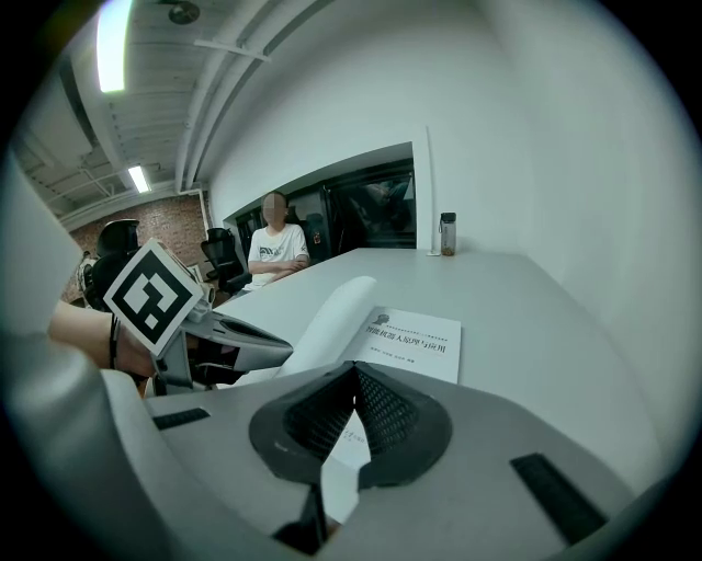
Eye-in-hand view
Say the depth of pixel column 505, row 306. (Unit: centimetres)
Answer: 28.0 cm
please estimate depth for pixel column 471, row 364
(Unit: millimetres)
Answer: 181 mm
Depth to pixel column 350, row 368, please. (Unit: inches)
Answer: 3.9 in
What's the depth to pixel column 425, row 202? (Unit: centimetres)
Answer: 79.7 cm
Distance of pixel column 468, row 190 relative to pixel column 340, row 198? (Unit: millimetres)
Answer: 1088 mm
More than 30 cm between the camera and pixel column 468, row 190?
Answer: yes
